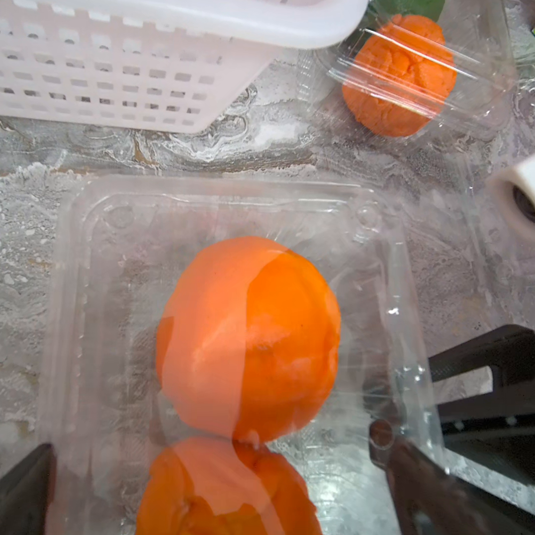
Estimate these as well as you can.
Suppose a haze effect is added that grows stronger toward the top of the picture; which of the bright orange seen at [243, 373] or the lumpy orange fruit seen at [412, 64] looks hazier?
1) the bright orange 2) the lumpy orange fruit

2)

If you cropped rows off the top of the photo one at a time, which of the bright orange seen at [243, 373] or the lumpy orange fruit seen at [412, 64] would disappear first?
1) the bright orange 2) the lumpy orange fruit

2)

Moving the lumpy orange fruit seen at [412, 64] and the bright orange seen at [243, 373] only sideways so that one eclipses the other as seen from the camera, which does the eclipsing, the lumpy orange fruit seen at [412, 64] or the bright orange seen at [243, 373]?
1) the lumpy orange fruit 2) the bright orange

2)

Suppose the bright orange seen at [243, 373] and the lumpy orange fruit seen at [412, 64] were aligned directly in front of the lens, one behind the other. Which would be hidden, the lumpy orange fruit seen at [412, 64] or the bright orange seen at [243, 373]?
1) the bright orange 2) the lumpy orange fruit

2)

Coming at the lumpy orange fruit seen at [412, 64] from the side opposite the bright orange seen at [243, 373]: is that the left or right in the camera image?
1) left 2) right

2)

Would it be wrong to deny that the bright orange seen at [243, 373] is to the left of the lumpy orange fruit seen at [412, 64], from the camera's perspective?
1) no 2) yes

2)

